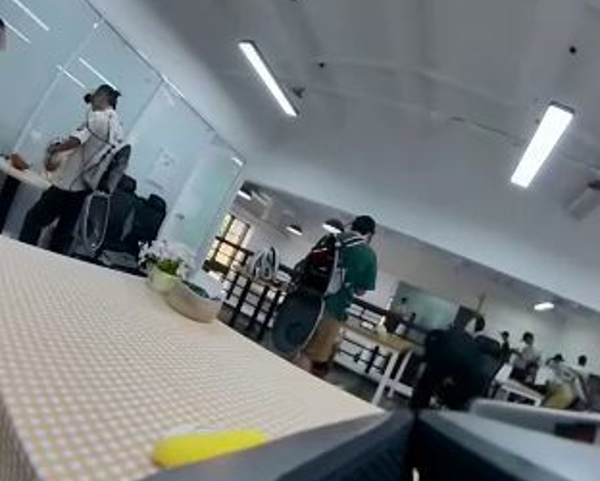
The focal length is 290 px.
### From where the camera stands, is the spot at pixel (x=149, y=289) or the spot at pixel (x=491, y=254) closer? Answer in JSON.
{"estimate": "spot at pixel (x=149, y=289)"}

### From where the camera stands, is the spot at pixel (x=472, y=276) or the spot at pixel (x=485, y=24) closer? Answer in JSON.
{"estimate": "spot at pixel (x=485, y=24)"}

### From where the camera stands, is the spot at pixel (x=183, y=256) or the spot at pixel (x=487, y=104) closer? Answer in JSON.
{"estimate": "spot at pixel (x=183, y=256)"}

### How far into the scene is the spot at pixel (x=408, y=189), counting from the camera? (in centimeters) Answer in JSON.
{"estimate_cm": 409}

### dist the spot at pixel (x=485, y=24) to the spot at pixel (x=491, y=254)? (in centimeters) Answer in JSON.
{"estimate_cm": 284}

